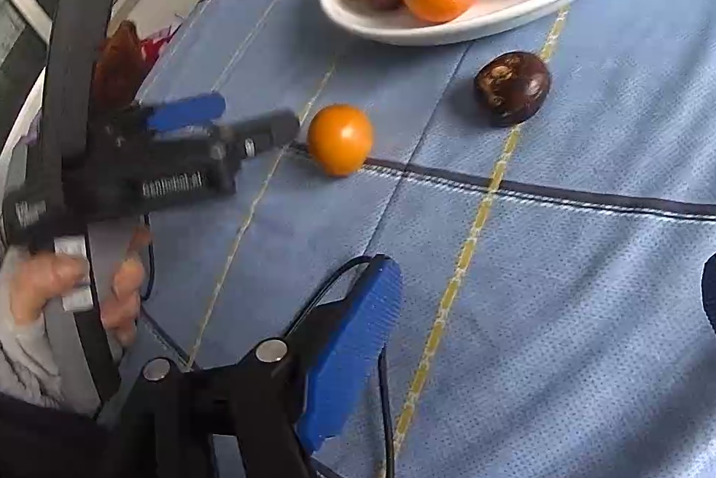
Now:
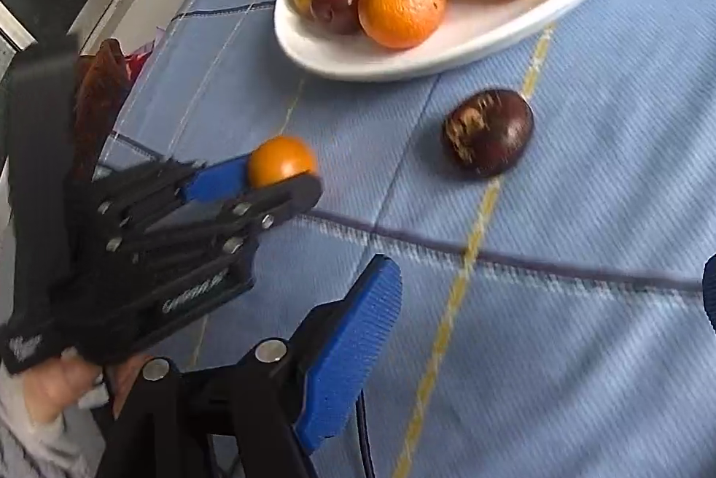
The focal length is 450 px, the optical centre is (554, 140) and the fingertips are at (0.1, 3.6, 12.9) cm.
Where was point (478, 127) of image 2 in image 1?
[506, 78]
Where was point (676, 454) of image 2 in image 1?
[670, 349]
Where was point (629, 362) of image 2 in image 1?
[629, 268]
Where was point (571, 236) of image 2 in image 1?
[580, 168]
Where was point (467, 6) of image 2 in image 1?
out of view
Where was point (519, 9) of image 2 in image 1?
out of view
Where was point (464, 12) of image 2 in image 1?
out of view
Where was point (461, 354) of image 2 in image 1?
[482, 266]
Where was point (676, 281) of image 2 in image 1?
[668, 204]
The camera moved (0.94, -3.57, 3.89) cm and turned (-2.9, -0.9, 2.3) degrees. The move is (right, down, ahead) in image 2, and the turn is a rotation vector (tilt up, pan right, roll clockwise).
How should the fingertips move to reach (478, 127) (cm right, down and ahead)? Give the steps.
Match in image 1: (506, 78)
Lens distortion: small
Corrected for the turn = (506, 78) rotated by (2.9, 0.9, -2.3) degrees = (510, 57)
Parallax in y = 57 − 127 = -70 px
Pixels from centre = 57 − 140 = -83 px
Depth = (focal length × move down − pixels from centre × move ahead) ÷ parallax = (450 × (-3.57) − (-83) × 3.89) ÷ (-70) = (-1606.5 − (-322.87)) ÷ (-70) = -1283.63 ÷ (-70) = 18.3 cm
Right of the camera = (x − centre x) × depth ÷ focal length = (478 − 554) × 18.3 ÷ 450 = -3.1 cm
Down from the camera = (y − centre y) × depth ÷ focal length = (127 − 140) × 18.3 ÷ 450 = -0.5 cm
Offset = (right, down, depth) − fingertips = (-3.1, -0.5, 18.3) − (0.1, 3.6, 12.9) = (-3.2, -4.1, 5.4) cm
Between the fingers? no
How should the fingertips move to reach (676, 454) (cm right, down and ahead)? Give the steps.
Match in image 1: (670, 349)
Lens distortion: too large to triangulate
Depth ≈ 12.2 cm
Right of the camera ≈ 4.2 cm
Down from the camera ≈ 10.7 cm
Offset = (right, down, depth) − fingertips = (4.2, 10.7, 12.2) − (0.1, 3.6, 12.9) = (4.1, 7.1, -0.7) cm
Between the fingers? no
